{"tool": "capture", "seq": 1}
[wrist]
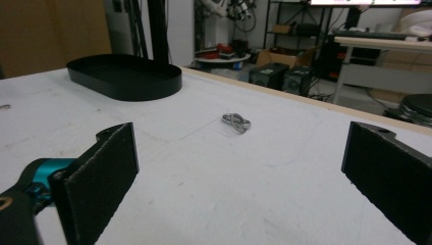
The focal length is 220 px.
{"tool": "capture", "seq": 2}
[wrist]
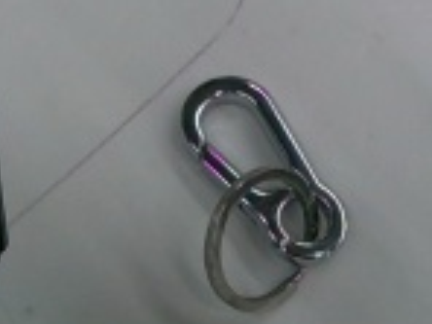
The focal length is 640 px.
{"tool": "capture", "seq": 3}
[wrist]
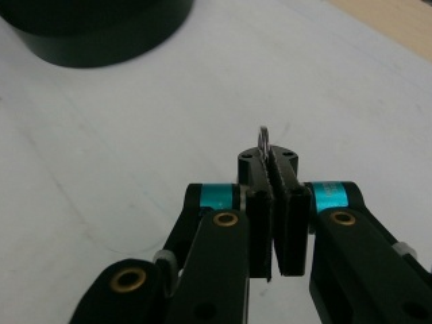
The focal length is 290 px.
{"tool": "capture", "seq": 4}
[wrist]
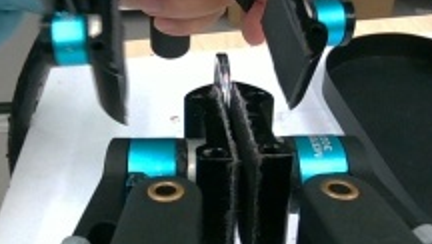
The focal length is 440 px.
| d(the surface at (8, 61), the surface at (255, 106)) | 2182 mm |
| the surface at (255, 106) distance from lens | 97 mm |
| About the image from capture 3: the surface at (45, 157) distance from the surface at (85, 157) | 27 mm |
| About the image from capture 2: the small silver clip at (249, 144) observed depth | 148 mm |
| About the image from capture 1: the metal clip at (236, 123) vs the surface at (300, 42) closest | The metal clip at (236, 123) |
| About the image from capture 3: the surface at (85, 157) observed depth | 189 mm |
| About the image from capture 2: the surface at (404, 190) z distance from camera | 146 mm |
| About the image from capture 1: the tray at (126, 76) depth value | 509 mm |
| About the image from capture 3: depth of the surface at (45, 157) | 192 mm |
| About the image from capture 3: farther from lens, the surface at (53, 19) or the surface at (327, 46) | The surface at (53, 19) |
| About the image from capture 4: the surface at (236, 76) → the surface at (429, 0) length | 2175 mm |
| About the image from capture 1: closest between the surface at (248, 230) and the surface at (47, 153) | The surface at (248, 230) |
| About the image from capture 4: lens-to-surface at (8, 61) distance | 2010 mm |
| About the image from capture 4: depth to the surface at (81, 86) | 478 mm |
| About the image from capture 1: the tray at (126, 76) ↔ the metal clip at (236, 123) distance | 321 mm |
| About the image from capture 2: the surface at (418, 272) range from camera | 141 mm |
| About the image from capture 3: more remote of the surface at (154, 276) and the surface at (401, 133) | The surface at (401, 133) |
